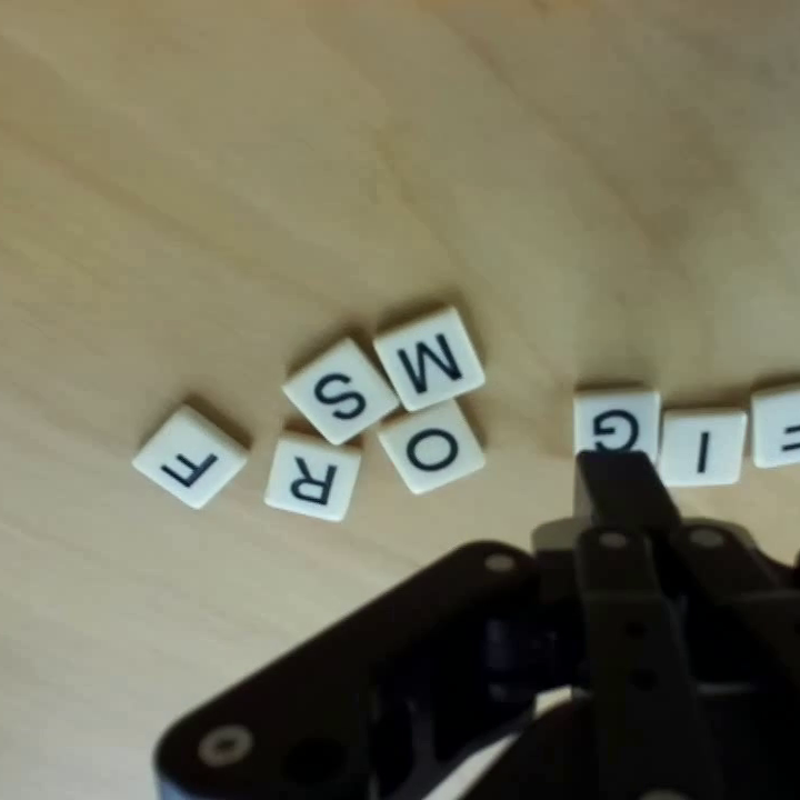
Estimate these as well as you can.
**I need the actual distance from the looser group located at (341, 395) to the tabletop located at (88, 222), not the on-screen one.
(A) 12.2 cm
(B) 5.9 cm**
(B)

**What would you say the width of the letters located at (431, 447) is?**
1.9 cm

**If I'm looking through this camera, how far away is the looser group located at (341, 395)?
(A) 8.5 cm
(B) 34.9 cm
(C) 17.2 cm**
(C)

